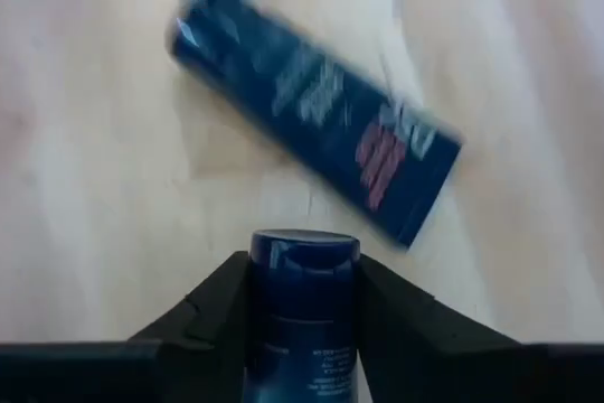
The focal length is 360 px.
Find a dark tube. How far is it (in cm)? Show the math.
Position in the image: (302, 302)
Endpoints: (251, 315), (354, 318)
Span in the image = sqrt((354 - 251)**2 + (318 - 315)**2) = 103 px
Physical span ~ 2.6 cm
Distance = focal length * physical span / span in the image = 360 * 2.6 / 103 = 9.1 cm
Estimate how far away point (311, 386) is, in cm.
8.7
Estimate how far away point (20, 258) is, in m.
0.118
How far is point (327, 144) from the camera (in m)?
0.114
